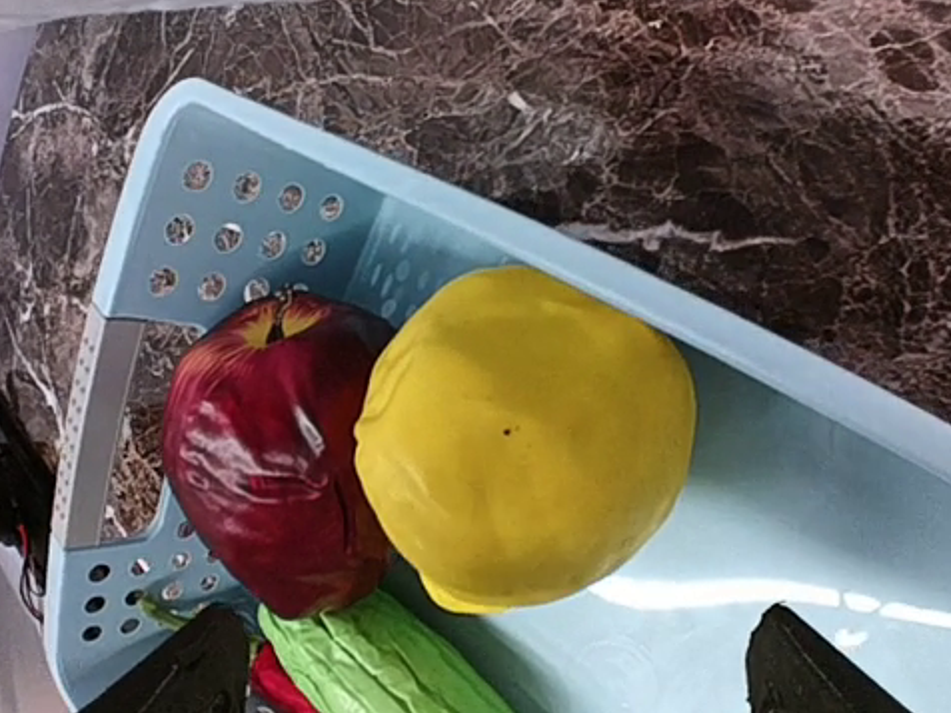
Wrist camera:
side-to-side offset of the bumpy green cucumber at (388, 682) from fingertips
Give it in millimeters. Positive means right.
-30
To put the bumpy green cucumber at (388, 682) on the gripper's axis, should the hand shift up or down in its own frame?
down
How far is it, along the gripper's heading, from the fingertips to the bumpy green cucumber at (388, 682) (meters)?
0.041
